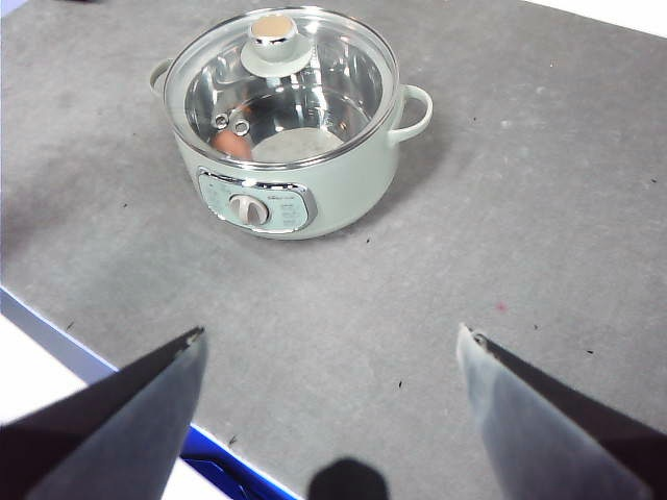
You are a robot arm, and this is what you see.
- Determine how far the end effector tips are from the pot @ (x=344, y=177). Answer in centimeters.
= 34.0
